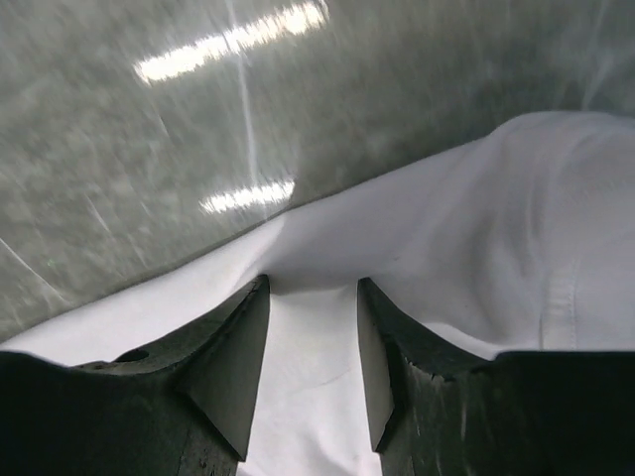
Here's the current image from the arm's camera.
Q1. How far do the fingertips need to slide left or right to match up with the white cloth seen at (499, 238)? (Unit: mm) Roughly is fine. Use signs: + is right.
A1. 62

